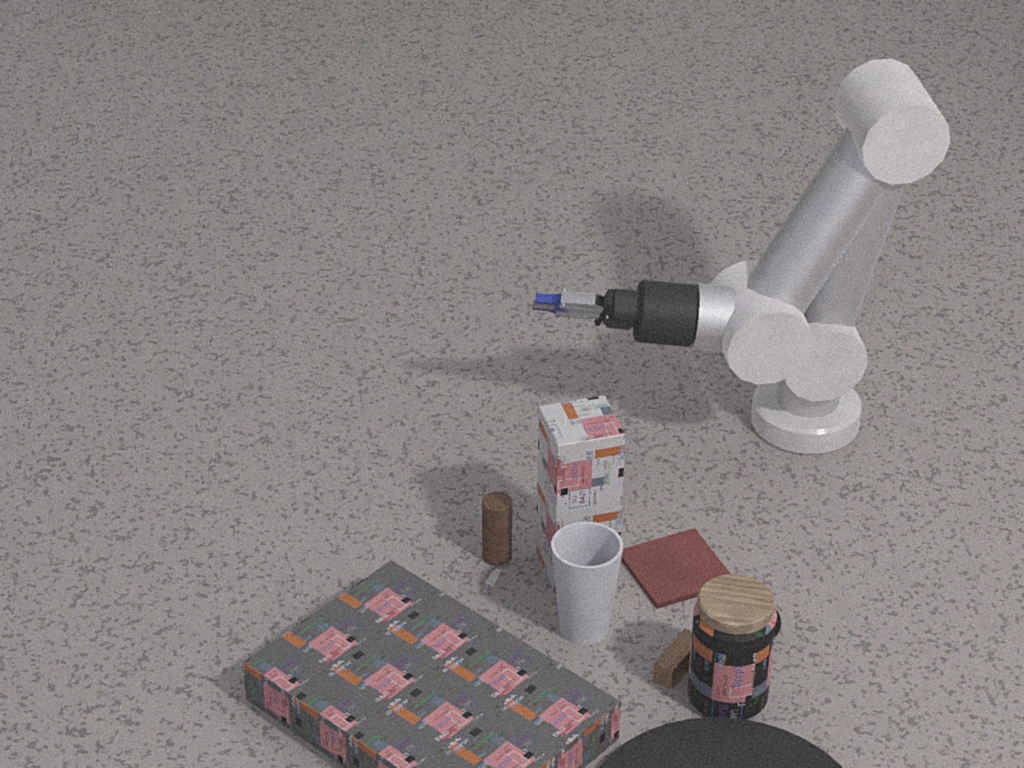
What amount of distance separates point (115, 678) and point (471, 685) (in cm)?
36.3

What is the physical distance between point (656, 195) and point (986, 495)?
2.330ft

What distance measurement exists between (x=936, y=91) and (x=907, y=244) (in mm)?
420

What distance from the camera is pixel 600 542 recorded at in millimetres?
2230

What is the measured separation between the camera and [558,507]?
2236mm

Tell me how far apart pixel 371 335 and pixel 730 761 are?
0.804 metres

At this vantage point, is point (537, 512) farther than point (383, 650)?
Yes

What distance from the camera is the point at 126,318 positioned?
2705 millimetres

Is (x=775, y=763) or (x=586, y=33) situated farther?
(x=586, y=33)

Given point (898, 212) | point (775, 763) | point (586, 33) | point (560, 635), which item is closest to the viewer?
point (775, 763)

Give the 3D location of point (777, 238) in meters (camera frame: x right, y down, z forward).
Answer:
(0.282, -0.155, 2.358)

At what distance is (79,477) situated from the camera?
2.454 metres

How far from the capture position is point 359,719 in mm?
2082

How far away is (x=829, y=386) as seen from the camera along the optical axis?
2452 mm

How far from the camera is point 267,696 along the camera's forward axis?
214.2 centimetres

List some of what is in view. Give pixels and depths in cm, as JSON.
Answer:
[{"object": "tile", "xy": [673, 566], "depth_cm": 232.9}, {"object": "block", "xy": [673, 661], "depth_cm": 218.5}]

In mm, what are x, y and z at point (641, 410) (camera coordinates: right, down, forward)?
(150, 31, 2562)

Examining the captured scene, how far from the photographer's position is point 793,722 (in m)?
2.155
